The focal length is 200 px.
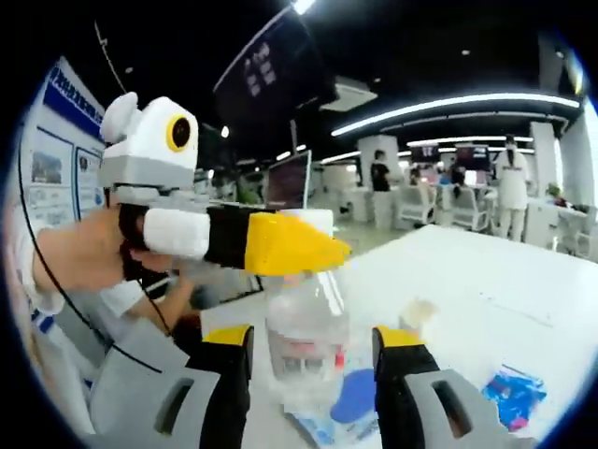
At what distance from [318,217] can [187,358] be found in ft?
1.183

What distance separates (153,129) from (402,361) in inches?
6.93

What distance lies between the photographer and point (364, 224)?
4081 mm

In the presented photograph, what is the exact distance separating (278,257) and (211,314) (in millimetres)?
499

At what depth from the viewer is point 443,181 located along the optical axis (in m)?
2.817

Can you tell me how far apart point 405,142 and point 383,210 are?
2356mm

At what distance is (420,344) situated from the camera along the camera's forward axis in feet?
0.235

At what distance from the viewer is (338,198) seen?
4.743m

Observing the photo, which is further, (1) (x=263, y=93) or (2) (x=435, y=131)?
(2) (x=435, y=131)

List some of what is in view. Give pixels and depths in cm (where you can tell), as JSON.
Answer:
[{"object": "blue packet", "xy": [511, 388]}, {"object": "paper cup", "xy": [418, 313], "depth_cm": 26.6}, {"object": "clear plastic water bottle", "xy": [306, 335]}]

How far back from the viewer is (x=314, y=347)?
3.92 inches

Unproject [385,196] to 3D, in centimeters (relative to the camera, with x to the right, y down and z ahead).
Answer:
(137.7, -64.7, 333.5)

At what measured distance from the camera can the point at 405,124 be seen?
13.430ft

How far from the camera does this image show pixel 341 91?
2.365 meters

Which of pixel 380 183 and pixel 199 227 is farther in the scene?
pixel 380 183

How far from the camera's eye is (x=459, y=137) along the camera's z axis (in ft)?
11.863

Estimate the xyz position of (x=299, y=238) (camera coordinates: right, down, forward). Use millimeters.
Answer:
(-4, 2, 75)

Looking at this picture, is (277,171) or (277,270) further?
(277,171)
